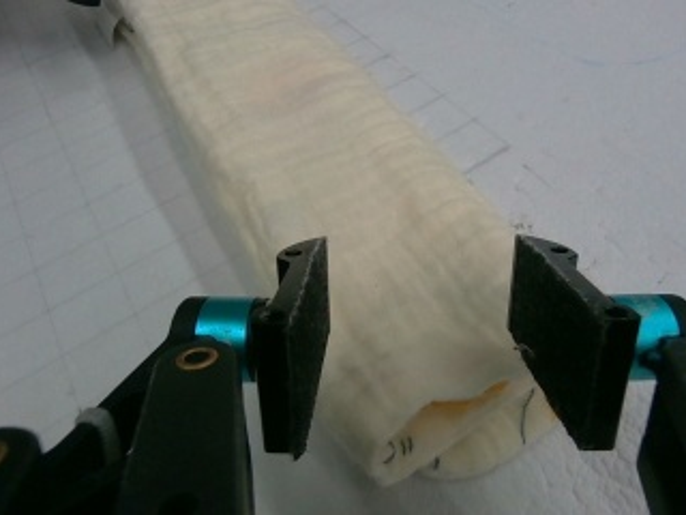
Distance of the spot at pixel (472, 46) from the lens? Its depth is about 21.3 cm.
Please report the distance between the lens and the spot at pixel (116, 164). 19.6 cm.
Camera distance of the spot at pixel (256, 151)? It's roughly 15.1 cm from the lens.
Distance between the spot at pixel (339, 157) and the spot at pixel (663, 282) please Close to 10.6 cm.
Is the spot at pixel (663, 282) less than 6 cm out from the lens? No
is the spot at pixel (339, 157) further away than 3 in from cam Yes
